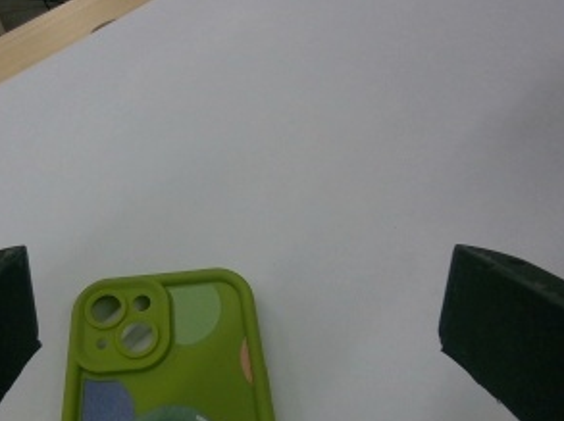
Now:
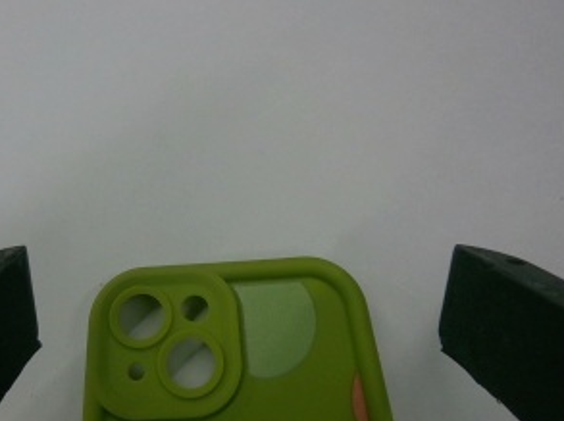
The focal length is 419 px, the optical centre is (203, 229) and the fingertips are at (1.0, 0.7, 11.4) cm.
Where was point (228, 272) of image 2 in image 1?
[164, 280]
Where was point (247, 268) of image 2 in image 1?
[176, 277]
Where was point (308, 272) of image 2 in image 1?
[217, 278]
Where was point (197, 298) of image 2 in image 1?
[144, 297]
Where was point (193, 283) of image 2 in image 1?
[141, 287]
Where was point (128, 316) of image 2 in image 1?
[101, 311]
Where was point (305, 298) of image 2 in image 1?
[214, 295]
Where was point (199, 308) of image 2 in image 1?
[146, 304]
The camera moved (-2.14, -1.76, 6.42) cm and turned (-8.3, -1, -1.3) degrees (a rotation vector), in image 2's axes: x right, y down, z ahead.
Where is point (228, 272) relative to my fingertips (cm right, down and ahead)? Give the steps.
Same point in image 1: (164, 280)
Lens distortion: small
Corrected for the turn = (164, 280) rotated by (8.3, 1, 1.3) degrees = (171, 218)
Disparity in x = 171 − 228 = -57 px
Pixels from centre = 171 − 203 = -32 px
Depth = (focal length × move right − pixels from centre × move ahead) / disparity = (419 × (-2.14) − (-32) × 6.42) / (-57) = (-896.66 − (-205.44)) / (-57) = -691.22 / (-57) = 12.1 cm
Right of the camera = (x − centre x) × depth / focal length = (228 − 203) × 12.1 / 419 = 0.7 cm
Down from the camera = (y − centre y) × depth / focal length = (272 − 229) × 12.1 / 419 = 1.2 cm
Offset = (right, down, depth) − fingertips = (0.7, 1.2, 12.1) − (1.0, 0.7, 11.4) = (-0.3, 0.5, 0.7) cm
Between the fingers? maybe
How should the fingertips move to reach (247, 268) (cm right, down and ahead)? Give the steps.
Same point in image 1: (176, 277)
Lens distortion: small
Corrected for the turn = (176, 277) rotated by (8.3, 1, 1.3) degrees = (183, 216)
Disparity in x = 183 − 247 = -64 px
Pixels from centre = 183 − 203 = -20 px
Depth = (focal length × move right − pixels from centre × move ahead) / disparity = (419 × (-2.14) − (-20) × 6.42) / (-64) = (-896.66 − (-128.4)) / (-64) = -768.26 / (-64) = 12.0 cm
Right of the camera = (x − centre x) × depth / focal length = (247 − 203) × 12.0 / 419 = 1.3 cm
Down from the camera = (y − centre y) × depth / focal length = (268 − 229) × 12.0 / 419 = 1.1 cm
Offset = (right, down, depth) − fingertips = (1.3, 1.1, 12.0) − (1.0, 0.7, 11.4) = (0.3, 0.4, 0.6) cm
Between the fingers? maybe
